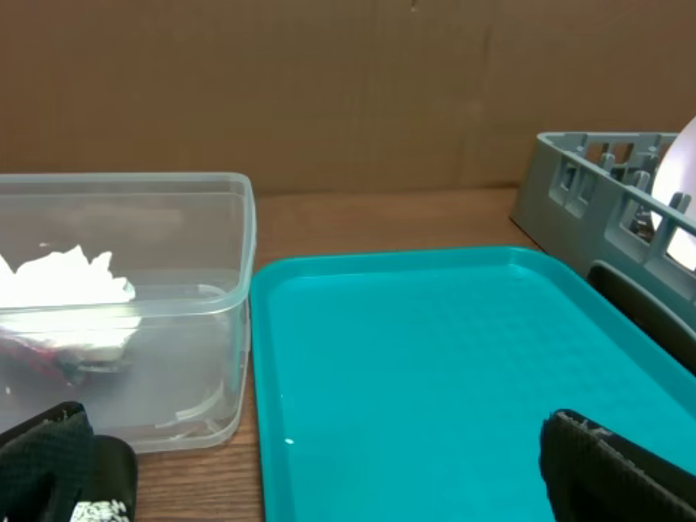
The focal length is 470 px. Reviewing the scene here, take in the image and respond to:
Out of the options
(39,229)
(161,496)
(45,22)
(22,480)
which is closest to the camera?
(22,480)

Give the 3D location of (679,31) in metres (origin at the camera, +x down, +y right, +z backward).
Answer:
(-0.292, 0.419, -0.618)

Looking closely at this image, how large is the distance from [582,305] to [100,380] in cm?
38.5

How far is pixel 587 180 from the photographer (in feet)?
1.580

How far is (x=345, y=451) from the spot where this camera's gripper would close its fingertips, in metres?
0.204

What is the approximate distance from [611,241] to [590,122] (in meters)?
0.286

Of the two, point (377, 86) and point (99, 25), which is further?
point (377, 86)

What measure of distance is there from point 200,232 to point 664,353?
37.2cm

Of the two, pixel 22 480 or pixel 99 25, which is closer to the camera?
pixel 22 480

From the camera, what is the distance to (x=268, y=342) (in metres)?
0.358

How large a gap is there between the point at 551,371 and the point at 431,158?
355 mm

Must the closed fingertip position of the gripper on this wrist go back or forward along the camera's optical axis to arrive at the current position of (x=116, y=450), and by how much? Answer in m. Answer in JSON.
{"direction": "forward", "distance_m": 0.128}

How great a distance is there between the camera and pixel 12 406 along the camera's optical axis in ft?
0.785

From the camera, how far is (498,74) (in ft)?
1.952

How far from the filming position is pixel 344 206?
59.3cm

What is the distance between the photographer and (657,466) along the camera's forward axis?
72mm

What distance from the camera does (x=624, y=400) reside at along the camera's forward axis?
336mm

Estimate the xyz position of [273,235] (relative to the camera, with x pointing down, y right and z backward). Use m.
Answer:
(-0.028, -0.082, -0.513)

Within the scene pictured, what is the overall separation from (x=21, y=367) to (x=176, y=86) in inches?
15.37

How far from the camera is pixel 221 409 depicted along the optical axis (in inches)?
10.74

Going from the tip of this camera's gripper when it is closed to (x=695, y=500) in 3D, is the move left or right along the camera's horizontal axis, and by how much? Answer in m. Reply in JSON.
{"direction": "right", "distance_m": 0.051}

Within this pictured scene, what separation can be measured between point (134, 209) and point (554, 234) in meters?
0.422

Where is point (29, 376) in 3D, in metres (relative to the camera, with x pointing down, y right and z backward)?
(0.059, -0.164, -0.231)

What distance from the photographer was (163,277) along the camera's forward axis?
404mm

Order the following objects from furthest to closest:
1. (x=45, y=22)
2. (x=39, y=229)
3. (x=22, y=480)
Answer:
(x=45, y=22) → (x=39, y=229) → (x=22, y=480)

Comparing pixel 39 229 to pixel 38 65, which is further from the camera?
pixel 38 65

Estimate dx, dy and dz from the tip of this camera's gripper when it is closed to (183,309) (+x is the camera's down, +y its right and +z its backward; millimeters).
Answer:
(-10, -74, -131)
